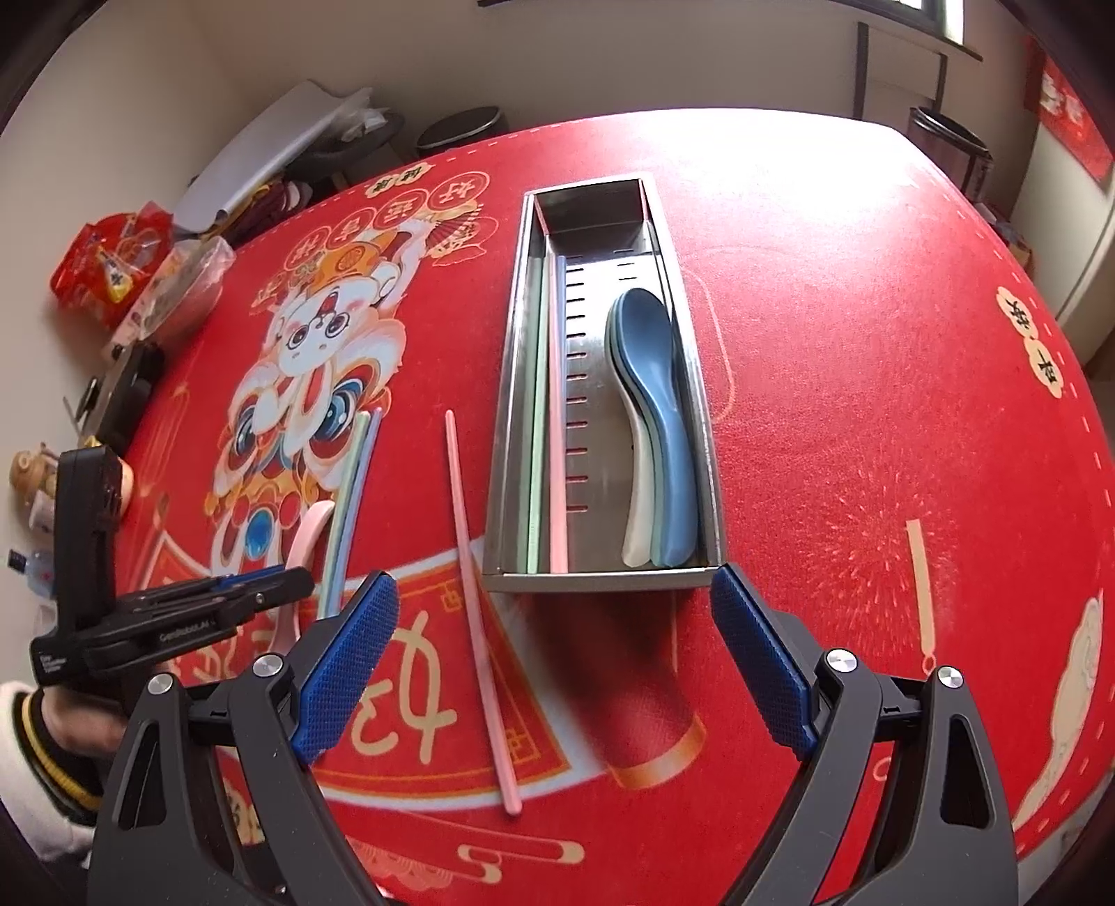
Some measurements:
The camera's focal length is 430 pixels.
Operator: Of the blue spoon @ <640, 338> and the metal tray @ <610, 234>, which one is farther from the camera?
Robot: metal tray
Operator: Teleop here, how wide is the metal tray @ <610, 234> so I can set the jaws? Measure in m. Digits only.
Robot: 0.095
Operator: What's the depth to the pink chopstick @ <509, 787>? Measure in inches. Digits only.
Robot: 6.2
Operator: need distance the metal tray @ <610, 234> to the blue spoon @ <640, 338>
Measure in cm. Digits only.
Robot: 13.8
